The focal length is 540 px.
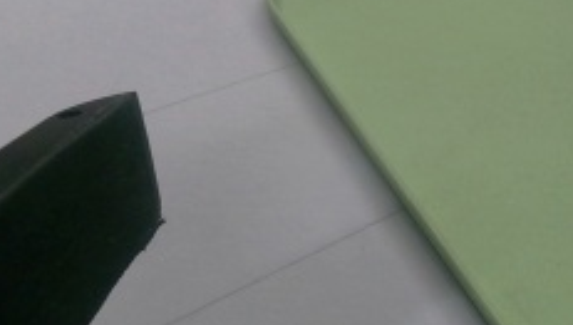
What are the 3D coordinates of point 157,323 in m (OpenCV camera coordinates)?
(-0.043, 0.055, 0.193)

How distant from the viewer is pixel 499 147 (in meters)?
0.235

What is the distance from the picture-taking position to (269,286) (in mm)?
200

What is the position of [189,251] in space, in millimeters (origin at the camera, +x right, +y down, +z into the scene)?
(-35, 33, 208)

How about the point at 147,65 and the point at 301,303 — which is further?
the point at 147,65

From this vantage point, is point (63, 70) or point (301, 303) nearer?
point (301, 303)

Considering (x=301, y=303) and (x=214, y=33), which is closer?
(x=301, y=303)

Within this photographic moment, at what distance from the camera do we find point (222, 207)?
219 mm

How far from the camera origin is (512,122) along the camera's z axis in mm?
243

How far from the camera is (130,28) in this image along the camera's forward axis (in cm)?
27.5

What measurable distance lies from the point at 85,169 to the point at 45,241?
1.1 centimetres

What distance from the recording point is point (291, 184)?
0.737 feet

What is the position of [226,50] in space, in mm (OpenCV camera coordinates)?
(-27, -54, 268)

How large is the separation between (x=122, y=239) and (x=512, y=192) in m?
0.182

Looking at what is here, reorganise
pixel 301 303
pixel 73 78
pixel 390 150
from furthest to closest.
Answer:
pixel 73 78, pixel 390 150, pixel 301 303

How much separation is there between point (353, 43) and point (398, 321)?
0.142 m

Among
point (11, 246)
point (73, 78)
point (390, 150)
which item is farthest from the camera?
point (73, 78)

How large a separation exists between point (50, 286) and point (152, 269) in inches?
5.31

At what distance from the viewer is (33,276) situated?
2.74 inches

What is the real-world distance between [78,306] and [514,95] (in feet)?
0.757

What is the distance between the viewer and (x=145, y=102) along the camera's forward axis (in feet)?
0.818

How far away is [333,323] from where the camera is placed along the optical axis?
0.191 metres
